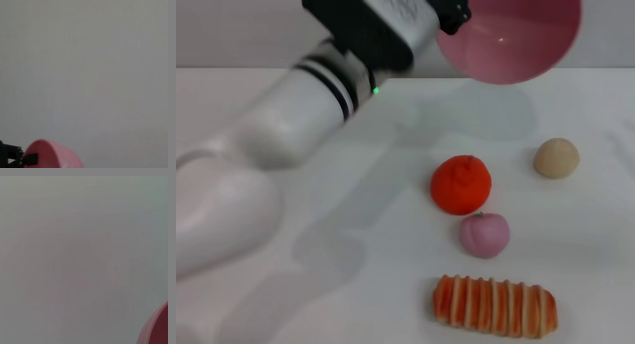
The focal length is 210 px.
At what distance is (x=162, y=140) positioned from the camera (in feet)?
1.432

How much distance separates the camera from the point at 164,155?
0.434 metres

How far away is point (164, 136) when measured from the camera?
0.436 m

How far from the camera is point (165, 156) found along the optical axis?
0.433m
